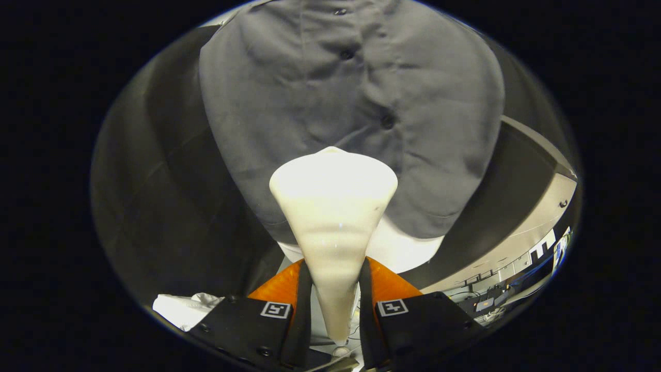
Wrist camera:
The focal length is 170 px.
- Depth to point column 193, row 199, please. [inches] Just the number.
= 20.9
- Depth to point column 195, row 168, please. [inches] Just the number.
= 21.3
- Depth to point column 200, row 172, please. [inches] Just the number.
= 22.3
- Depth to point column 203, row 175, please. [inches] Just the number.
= 23.0
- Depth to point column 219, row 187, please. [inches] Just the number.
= 26.2
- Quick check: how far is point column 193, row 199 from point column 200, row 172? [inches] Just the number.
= 5.4
